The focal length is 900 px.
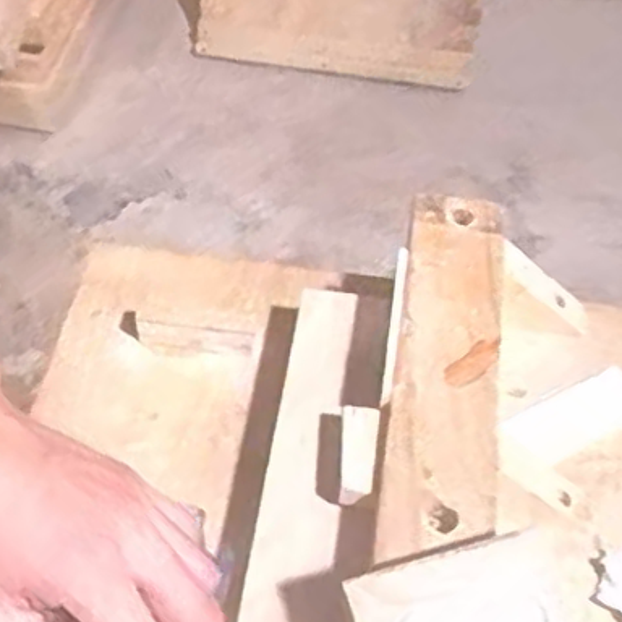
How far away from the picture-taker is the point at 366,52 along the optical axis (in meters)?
1.809

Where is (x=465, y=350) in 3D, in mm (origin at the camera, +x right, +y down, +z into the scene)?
(84, 22, 497)

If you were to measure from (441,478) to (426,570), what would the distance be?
62 mm

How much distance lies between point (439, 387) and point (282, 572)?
127 mm

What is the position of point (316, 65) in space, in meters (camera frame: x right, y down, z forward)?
(0.012, -0.508, 1.870)

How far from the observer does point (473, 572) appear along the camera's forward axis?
1.311 ft

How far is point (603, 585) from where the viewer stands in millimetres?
492

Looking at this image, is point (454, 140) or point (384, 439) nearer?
point (384, 439)

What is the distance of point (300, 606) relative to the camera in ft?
1.485

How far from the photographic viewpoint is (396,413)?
1.572 feet

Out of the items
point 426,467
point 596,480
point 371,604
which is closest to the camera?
point 371,604

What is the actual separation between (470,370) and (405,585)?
0.138 m

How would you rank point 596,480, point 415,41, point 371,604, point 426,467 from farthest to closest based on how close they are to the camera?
point 415,41 > point 596,480 > point 426,467 > point 371,604

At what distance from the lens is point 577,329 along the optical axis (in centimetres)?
57.4

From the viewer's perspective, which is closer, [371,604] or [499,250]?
[371,604]

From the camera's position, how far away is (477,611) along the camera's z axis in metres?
0.387

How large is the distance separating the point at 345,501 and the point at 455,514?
2.46 inches

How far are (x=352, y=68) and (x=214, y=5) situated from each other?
31.5 cm

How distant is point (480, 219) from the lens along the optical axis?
54.9cm

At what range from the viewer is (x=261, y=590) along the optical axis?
46.9cm

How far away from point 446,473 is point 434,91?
4.925ft

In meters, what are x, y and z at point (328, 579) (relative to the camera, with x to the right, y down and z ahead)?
(0.008, 0.134, 0.455)

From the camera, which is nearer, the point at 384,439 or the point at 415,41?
the point at 384,439
